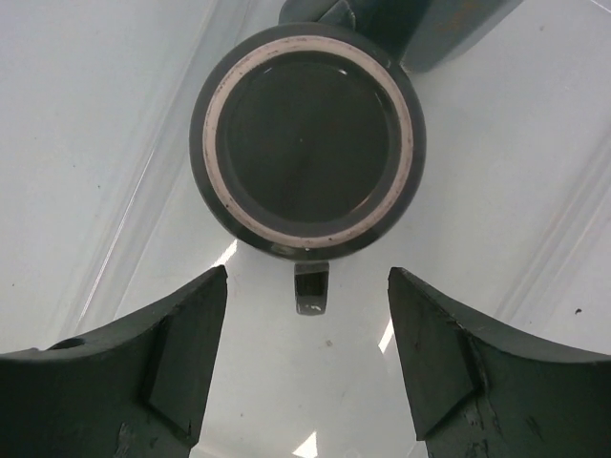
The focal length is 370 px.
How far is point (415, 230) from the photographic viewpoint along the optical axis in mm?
223

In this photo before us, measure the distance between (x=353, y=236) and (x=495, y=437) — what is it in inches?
3.01

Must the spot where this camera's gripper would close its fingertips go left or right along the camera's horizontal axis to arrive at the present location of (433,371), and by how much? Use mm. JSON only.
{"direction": "right", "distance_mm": 33}

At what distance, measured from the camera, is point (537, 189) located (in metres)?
0.22

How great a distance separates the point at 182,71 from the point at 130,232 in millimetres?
98

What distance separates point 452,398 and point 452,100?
17.7cm

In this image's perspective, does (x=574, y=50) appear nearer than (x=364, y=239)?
No

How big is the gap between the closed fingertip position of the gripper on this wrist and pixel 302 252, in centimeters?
1.7

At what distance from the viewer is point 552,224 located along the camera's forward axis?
0.734ft

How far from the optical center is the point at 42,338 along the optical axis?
9.11 inches

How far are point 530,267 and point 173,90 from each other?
236 millimetres

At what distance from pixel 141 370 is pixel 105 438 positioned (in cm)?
1.3

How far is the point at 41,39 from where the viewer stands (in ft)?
0.67

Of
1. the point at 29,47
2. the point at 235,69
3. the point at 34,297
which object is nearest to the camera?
the point at 235,69

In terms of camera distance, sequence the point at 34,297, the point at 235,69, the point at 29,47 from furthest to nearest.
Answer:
the point at 34,297
the point at 29,47
the point at 235,69

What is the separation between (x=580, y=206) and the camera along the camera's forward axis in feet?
0.73

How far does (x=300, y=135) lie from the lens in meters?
0.13

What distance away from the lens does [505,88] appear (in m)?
0.21

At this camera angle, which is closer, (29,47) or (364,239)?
(364,239)

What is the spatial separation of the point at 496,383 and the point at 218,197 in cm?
10.1

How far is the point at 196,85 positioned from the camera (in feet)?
0.68

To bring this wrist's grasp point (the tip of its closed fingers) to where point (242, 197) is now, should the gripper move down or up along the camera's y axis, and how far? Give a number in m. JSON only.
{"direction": "up", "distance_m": 0.029}

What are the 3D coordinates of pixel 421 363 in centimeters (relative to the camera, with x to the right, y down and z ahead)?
(3.2, 3.8, 10.7)

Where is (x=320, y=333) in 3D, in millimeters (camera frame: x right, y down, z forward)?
(7, 64, 233)

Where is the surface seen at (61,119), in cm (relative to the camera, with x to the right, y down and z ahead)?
(-14.2, -6.4, 21.0)

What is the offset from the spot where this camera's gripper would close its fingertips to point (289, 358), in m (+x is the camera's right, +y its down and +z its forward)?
(-0.011, 0.063, 0.086)

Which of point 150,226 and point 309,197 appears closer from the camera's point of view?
point 309,197
